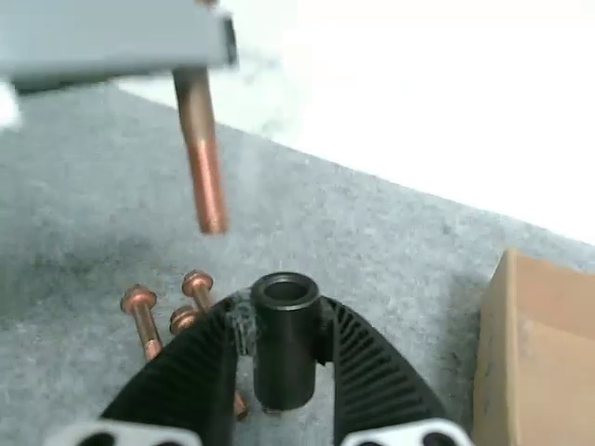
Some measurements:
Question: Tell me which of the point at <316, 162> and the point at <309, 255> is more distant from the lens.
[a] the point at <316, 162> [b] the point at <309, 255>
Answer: a

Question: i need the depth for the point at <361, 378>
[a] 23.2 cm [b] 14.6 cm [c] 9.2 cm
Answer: c

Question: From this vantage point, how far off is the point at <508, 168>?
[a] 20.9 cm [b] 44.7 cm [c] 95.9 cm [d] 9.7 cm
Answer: b

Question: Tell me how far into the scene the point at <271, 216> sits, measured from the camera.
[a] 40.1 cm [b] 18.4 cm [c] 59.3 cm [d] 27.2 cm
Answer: a

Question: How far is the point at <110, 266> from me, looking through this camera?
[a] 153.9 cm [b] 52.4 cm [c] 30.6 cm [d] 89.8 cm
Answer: c

